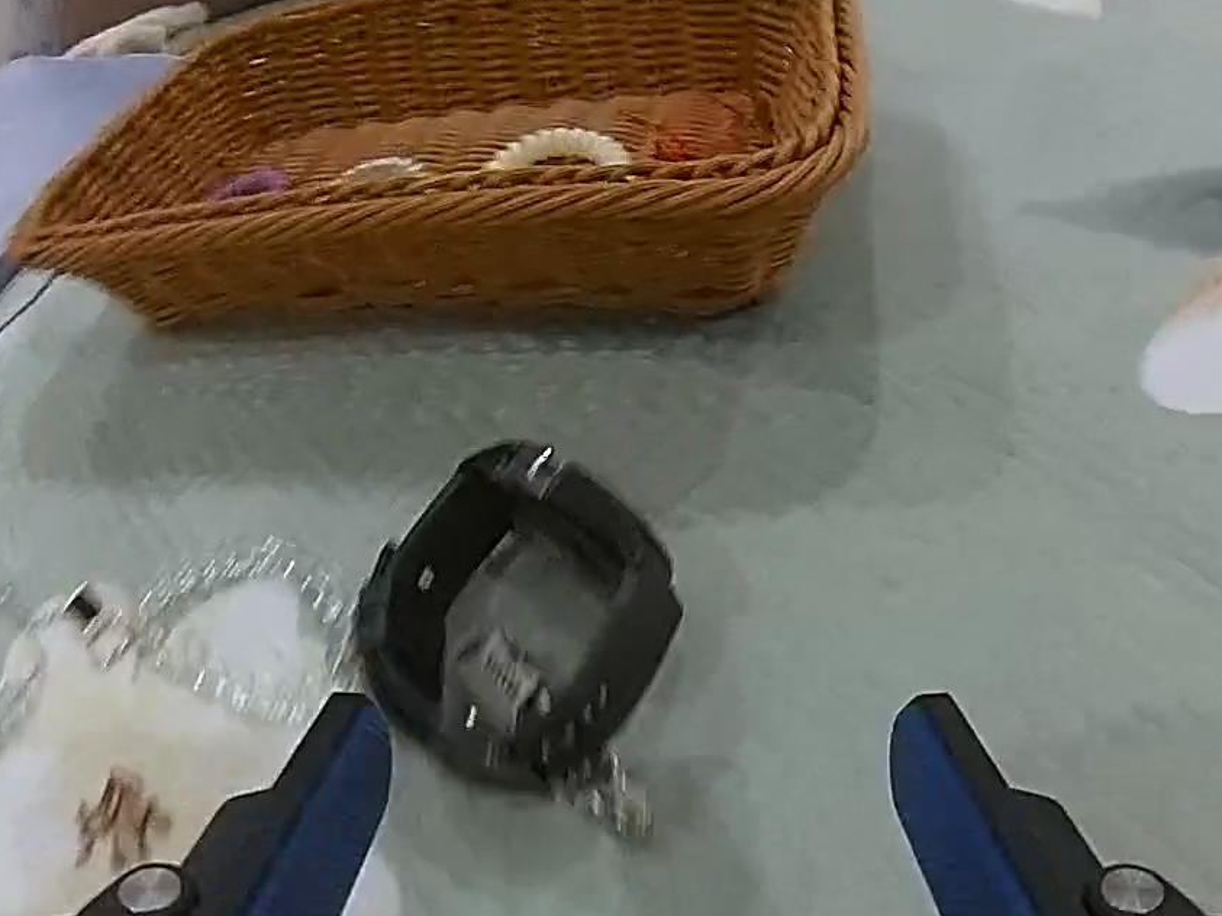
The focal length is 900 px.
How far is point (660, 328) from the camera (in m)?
0.26
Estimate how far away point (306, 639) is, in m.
0.20
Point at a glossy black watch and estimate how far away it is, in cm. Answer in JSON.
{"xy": [524, 631], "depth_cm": 19.8}
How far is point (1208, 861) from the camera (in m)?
0.14
